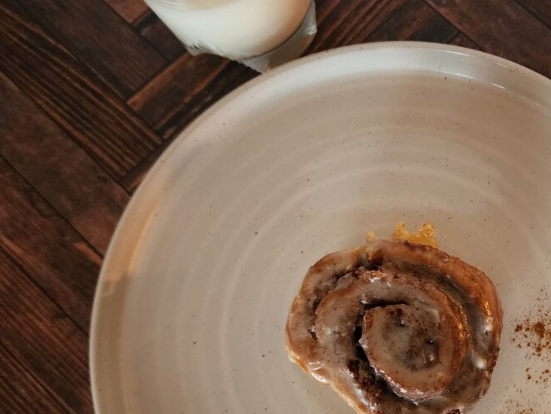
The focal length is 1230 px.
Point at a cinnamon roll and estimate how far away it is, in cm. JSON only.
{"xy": [397, 335], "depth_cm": 50.5}
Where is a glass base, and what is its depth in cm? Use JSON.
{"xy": [280, 50], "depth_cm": 58.1}
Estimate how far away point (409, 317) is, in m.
0.51
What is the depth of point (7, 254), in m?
0.59
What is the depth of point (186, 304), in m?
0.55
